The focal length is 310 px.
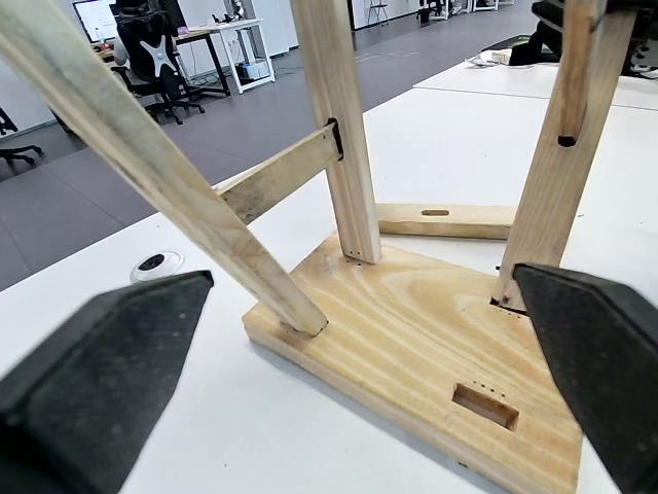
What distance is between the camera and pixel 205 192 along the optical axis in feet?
0.45

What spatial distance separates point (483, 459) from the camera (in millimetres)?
155

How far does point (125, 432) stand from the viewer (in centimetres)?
6.1

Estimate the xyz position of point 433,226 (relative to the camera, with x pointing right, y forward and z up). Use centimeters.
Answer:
(9.3, 31.3, 3.7)

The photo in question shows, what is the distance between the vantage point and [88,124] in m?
0.11

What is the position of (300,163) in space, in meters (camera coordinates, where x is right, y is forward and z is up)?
(-0.025, 0.194, 0.063)

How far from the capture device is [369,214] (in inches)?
9.57

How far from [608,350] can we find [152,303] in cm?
9.6

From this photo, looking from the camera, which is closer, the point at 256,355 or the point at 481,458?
the point at 481,458

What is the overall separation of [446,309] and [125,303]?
0.20m

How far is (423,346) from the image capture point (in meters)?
0.20

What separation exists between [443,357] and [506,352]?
0.125ft

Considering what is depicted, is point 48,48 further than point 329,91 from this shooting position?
No

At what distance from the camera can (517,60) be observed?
74.4 cm

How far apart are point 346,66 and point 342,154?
0.05m

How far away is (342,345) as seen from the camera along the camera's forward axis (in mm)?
209

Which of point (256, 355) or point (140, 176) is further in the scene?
point (256, 355)

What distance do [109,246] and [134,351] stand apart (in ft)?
1.28

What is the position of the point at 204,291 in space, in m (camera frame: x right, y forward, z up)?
(-0.040, 0.091, -0.008)

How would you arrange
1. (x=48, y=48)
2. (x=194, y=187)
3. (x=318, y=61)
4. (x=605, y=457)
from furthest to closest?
(x=318, y=61) → (x=194, y=187) → (x=48, y=48) → (x=605, y=457)

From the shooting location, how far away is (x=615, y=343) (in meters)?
0.06

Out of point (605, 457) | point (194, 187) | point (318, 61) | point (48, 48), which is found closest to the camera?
point (605, 457)

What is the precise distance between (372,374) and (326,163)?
0.460ft
